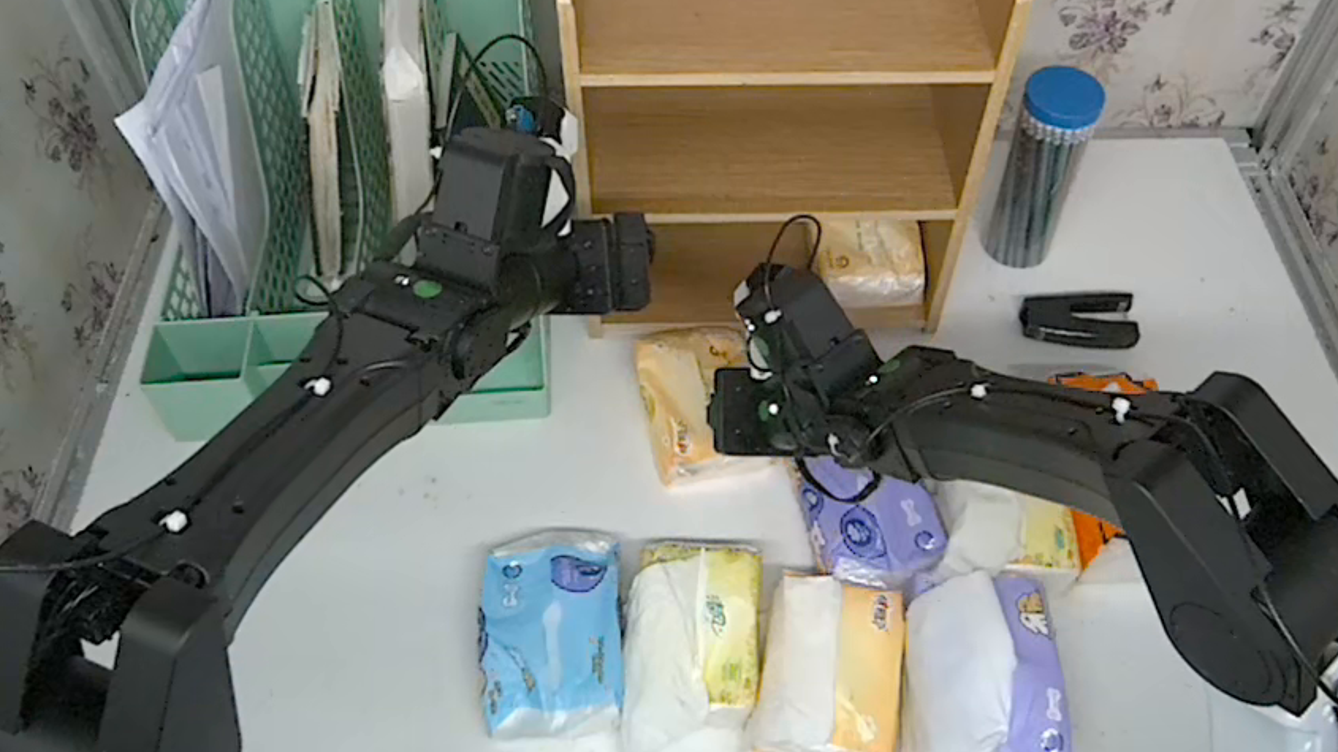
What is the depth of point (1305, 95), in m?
1.210
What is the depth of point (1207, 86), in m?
1.240
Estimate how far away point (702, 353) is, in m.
1.019
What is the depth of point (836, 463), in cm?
73.7
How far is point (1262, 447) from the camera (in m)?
0.537
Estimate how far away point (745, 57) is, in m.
0.838
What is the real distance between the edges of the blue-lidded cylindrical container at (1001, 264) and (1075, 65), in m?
0.208
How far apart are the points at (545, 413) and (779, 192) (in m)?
0.285
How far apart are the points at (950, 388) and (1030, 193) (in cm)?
41.9
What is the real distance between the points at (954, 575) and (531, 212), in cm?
41.9
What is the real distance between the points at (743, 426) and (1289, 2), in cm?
73.3
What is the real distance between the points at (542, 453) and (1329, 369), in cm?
71.9
